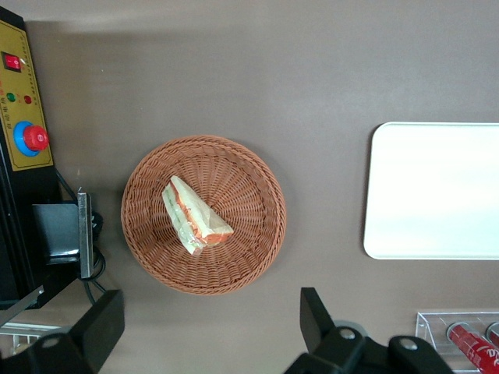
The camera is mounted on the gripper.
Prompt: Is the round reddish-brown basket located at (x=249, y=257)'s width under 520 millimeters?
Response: Yes

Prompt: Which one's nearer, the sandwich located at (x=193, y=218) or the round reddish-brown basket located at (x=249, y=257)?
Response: sandwich

